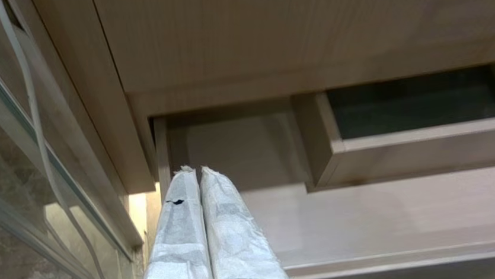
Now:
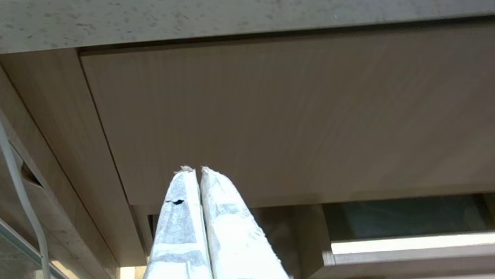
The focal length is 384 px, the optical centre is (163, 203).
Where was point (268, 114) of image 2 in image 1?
out of view
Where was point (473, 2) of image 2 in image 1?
out of view
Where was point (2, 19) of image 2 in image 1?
out of view
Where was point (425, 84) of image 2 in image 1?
out of view
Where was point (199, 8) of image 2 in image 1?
out of view
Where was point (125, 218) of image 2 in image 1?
[123, 117]
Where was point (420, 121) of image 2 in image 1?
out of view
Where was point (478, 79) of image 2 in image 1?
out of view
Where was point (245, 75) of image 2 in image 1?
out of view
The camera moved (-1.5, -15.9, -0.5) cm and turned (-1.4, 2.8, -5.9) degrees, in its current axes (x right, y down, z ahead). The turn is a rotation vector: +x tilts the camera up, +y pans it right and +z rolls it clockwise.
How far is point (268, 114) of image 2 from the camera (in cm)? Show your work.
In image 1: out of view, so can't triangulate
Depth by eye ≈ 33.9 cm
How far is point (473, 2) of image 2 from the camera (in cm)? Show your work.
In image 1: out of view, so can't triangulate
Depth by eye ≈ 22.9 cm
